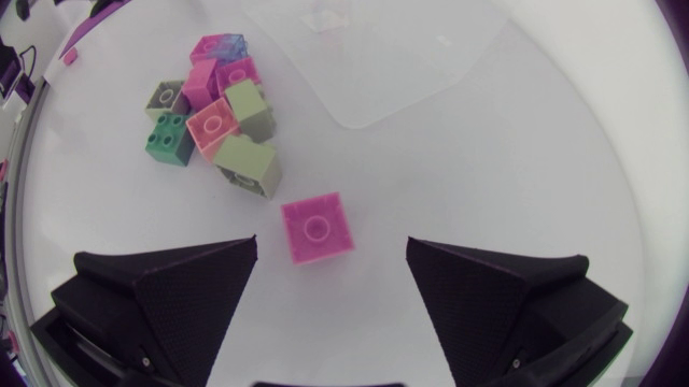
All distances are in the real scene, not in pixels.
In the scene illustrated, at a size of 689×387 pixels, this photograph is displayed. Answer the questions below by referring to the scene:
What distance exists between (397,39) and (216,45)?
0.582 feet

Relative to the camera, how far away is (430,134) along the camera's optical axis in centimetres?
17.5

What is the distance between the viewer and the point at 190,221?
13.9 centimetres

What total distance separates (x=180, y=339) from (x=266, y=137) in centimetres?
13.8

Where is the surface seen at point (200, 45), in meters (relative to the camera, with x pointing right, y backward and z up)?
(-0.124, -0.177, 0.126)

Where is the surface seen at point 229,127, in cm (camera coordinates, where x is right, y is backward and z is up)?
(-6.7, -14.4, 3.4)

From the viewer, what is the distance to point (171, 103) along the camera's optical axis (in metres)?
0.154

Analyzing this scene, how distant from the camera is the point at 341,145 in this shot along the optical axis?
0.166 m

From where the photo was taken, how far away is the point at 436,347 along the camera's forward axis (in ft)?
0.387

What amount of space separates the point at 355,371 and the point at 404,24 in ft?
1.076

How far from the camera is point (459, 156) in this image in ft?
0.557

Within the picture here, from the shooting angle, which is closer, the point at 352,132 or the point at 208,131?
the point at 208,131

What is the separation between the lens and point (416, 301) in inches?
5.12

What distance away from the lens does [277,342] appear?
0.381ft

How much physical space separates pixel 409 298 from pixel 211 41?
0.259 metres

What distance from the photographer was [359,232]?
144 millimetres

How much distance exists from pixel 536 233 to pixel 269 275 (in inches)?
8.15

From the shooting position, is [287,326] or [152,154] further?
[152,154]

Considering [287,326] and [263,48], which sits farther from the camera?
[263,48]

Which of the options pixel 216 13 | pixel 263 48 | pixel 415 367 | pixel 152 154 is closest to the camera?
pixel 415 367

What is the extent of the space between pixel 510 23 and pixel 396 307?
0.514 metres

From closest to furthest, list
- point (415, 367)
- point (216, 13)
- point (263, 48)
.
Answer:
point (415, 367), point (263, 48), point (216, 13)

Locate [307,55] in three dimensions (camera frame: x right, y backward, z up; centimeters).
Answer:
(-2.5, -19.9, 11.3)
